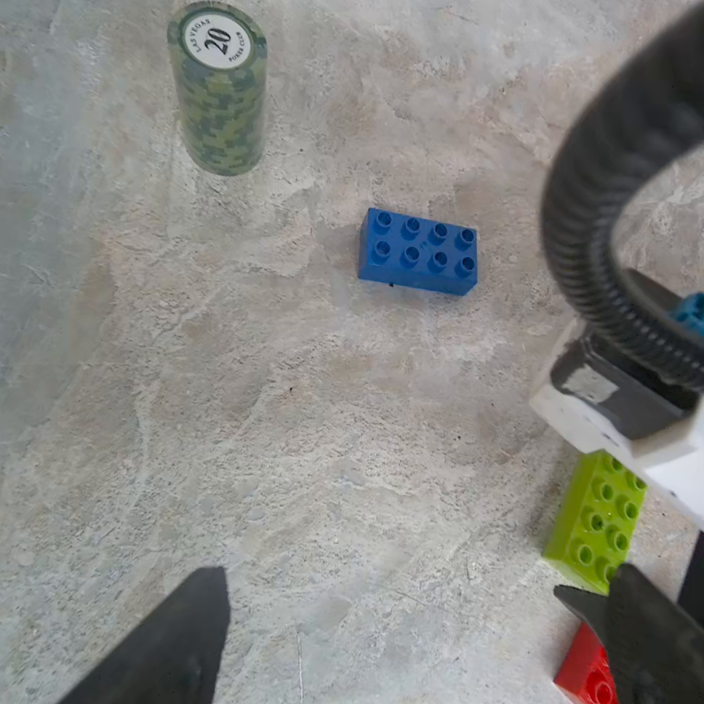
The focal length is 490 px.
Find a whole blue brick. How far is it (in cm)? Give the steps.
Position in the image: (419, 250)
Endpoints: (360, 242), (479, 263)
Size in the image = sqrt((479 - 360)**2 + (263 - 242)**2) = 121 px
Physical size ~ 6.5 cm
Depth = focal length * physical size / size in the image = 490 * 6.5 / 121 = 26.3 cm
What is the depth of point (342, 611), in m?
0.210
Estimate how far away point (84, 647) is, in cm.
18.0
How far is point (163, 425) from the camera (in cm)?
21.1
